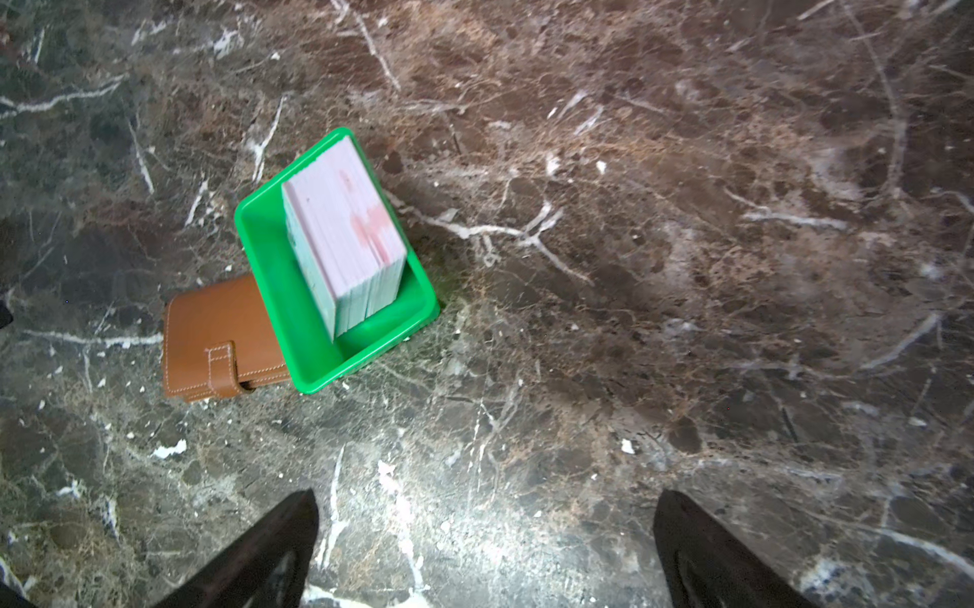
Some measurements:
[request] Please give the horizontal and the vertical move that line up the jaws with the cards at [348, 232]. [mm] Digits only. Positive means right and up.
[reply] [-76, +39]
